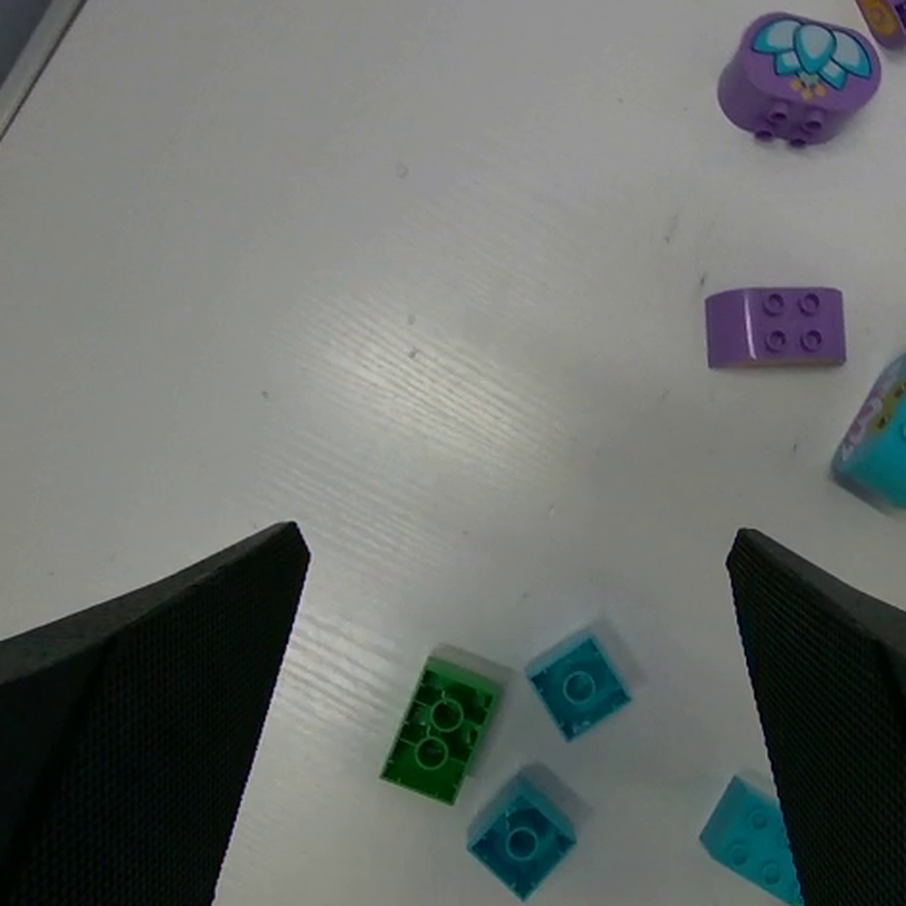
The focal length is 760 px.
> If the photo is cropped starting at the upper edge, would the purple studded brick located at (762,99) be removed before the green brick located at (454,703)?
yes
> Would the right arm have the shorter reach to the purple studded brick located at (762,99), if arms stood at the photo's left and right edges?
yes
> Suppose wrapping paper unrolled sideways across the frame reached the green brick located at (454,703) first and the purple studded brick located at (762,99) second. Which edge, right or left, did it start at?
left
